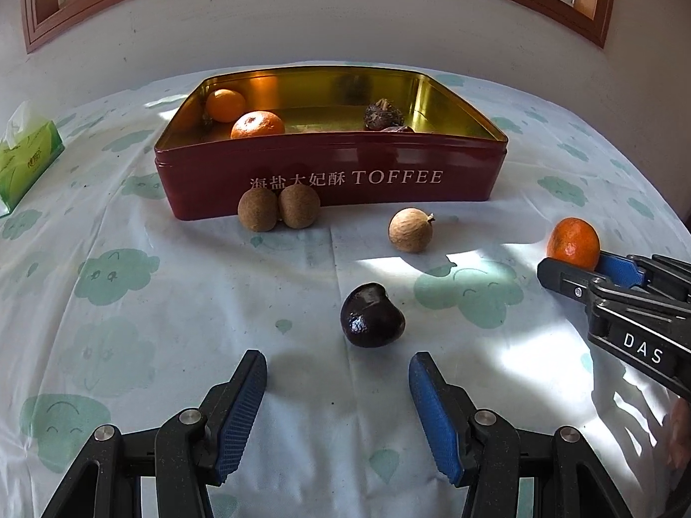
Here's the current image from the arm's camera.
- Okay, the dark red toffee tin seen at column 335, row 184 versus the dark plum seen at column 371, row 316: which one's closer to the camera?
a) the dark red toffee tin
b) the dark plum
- b) the dark plum
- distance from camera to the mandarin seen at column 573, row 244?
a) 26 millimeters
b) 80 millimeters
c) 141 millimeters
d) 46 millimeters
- c) 141 millimeters
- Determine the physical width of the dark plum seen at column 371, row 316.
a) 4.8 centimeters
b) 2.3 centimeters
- b) 2.3 centimeters
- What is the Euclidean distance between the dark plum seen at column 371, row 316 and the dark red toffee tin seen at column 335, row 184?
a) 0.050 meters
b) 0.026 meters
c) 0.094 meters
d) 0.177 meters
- c) 0.094 meters
